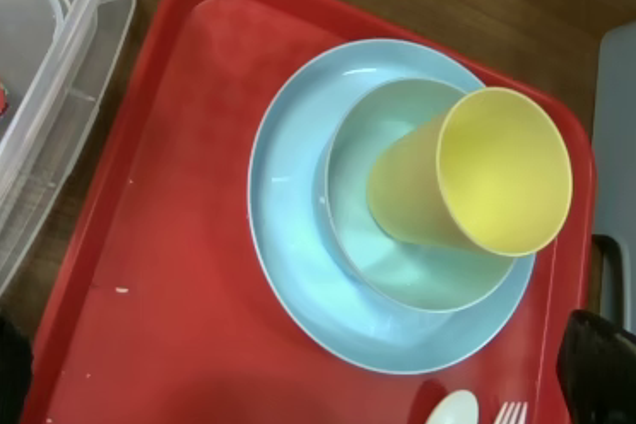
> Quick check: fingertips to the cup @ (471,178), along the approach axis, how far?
Approximately 0.155 meters.
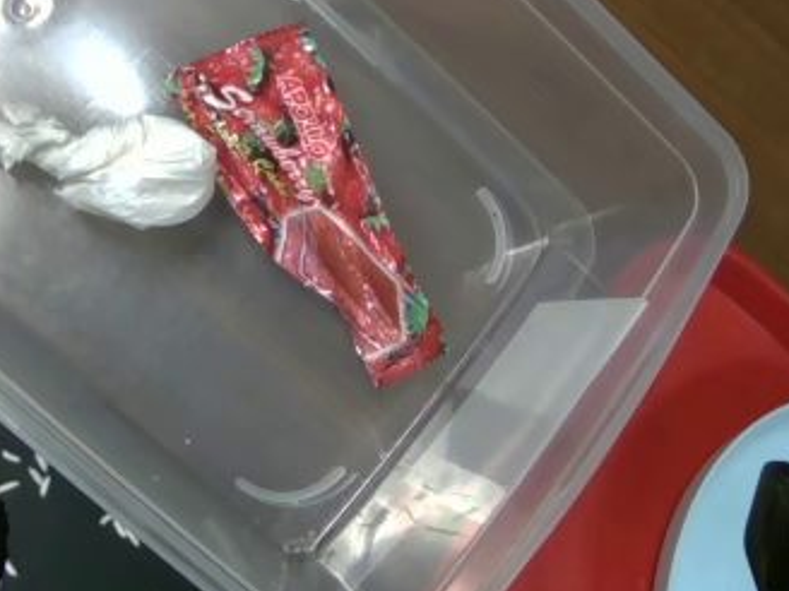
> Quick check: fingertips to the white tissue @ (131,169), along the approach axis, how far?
Approximately 0.157 meters.
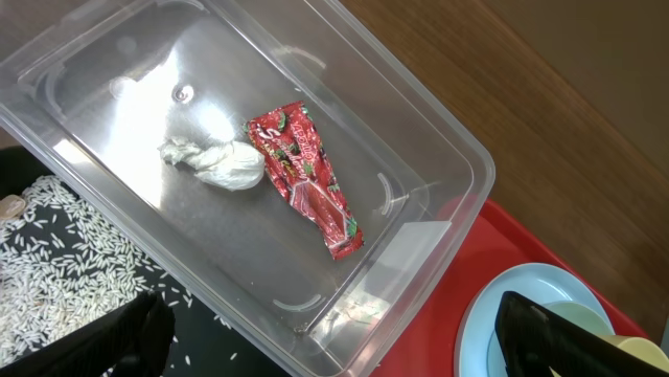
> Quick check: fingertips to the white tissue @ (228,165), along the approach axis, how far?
Approximately 0.156 meters.
